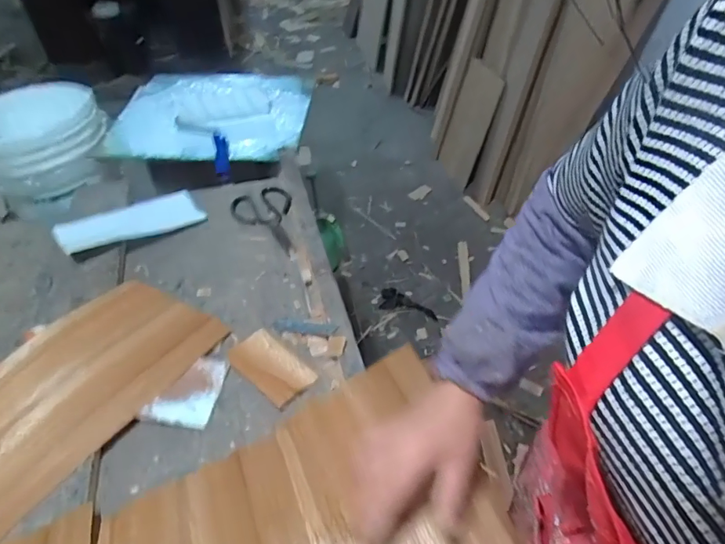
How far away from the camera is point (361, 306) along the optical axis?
6.000 feet

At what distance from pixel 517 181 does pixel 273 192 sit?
1.534m

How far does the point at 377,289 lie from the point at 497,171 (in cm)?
75.0

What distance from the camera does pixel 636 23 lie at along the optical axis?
5.314ft

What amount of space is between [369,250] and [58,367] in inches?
59.96

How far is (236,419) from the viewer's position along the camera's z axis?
0.587 metres

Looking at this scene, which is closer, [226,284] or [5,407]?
[5,407]

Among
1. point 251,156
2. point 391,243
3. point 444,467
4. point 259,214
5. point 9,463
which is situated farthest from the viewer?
point 391,243

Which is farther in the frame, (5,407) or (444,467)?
(5,407)

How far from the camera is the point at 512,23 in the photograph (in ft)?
6.736

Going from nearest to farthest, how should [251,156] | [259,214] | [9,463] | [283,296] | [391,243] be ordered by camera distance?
[9,463]
[283,296]
[259,214]
[251,156]
[391,243]

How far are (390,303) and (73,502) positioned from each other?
1.408 metres

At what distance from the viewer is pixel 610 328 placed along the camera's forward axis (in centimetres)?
24.7

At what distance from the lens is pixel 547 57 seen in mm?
1810

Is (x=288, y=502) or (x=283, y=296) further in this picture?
(x=283, y=296)

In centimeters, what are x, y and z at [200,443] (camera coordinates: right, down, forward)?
(-19.6, 20.7, 57.4)

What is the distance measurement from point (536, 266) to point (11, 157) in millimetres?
1380

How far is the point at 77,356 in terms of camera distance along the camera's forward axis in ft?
2.101

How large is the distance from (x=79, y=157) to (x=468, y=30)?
179.8 cm

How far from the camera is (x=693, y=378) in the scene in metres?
0.216

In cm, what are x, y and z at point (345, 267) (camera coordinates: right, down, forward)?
(-7.3, -1.8, 201.2)

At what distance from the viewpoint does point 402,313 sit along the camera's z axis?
5.932 ft

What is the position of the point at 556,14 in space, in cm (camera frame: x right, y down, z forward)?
(69.3, -92.2, 169.8)
